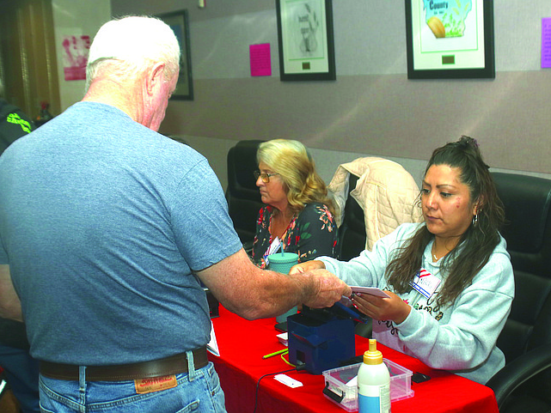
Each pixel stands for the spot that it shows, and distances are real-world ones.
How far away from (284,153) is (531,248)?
4.12ft

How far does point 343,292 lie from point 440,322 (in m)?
0.46

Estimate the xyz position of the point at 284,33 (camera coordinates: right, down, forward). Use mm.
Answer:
(54, -1082, 3911)

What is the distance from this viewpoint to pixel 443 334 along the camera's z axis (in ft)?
5.57

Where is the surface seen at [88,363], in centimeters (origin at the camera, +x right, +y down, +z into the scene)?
(-37, 31, 124)

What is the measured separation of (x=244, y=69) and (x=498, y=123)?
6.91 feet

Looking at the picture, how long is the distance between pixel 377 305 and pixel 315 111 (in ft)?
7.45

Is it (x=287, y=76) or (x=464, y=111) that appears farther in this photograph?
(x=287, y=76)

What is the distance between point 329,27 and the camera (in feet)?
11.6

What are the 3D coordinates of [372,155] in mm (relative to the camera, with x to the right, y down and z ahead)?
(533, -278, 3432)

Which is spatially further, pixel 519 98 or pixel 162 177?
pixel 519 98

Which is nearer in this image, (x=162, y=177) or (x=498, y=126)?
(x=162, y=177)

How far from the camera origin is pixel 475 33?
2.75 metres

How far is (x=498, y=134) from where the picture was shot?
277 cm

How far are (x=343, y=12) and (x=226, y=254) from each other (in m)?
2.56

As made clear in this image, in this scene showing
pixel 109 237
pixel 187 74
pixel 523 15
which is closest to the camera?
pixel 109 237

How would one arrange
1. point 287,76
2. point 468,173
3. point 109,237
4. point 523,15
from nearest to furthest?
point 109,237
point 468,173
point 523,15
point 287,76

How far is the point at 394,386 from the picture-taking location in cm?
160

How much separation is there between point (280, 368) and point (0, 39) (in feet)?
20.5

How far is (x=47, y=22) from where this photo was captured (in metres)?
5.95

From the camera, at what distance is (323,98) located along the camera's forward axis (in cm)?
370

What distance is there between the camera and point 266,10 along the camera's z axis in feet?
13.3

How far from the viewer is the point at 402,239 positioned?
223 centimetres
